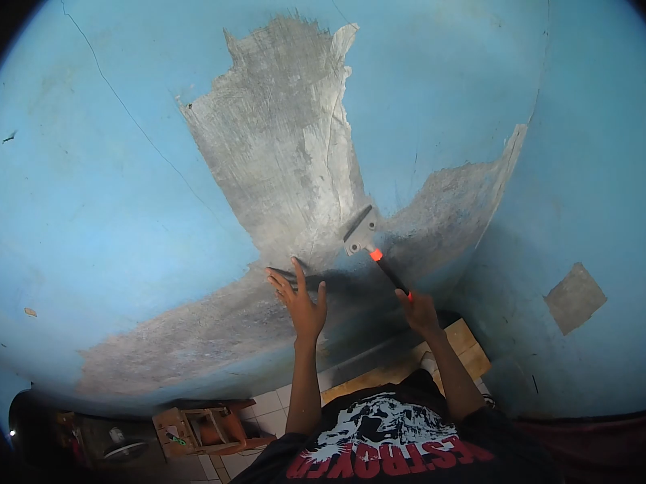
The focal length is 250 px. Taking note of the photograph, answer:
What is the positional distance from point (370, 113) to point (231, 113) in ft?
0.671

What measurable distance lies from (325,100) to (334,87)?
2.2 cm

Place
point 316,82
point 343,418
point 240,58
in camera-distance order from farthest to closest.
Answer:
point 343,418 → point 316,82 → point 240,58

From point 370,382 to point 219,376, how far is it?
0.866 metres

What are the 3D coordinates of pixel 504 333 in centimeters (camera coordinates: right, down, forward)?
(101.4, 51.3, 105.1)

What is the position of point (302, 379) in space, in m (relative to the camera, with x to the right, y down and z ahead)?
(-0.045, 0.283, 0.458)

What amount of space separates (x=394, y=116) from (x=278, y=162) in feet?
0.656

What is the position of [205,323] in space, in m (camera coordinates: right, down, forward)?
(-0.332, 0.226, 0.615)

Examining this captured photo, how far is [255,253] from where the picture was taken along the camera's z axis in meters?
0.487

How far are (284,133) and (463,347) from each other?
5.324 feet

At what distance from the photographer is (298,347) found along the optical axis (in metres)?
0.496

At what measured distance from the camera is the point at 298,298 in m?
0.540

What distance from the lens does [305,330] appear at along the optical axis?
1.663 feet

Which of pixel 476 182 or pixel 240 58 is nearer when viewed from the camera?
pixel 240 58

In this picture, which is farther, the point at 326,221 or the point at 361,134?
the point at 326,221

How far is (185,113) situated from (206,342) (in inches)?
27.56

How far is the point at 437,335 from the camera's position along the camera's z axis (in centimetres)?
48.9

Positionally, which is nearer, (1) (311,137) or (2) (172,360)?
(1) (311,137)

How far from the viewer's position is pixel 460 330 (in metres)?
1.413

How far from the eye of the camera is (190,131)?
0.261m

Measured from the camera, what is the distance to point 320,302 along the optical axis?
1.807 ft

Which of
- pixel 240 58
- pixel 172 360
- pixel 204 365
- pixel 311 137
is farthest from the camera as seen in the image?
pixel 204 365

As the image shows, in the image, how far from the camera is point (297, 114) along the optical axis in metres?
0.306
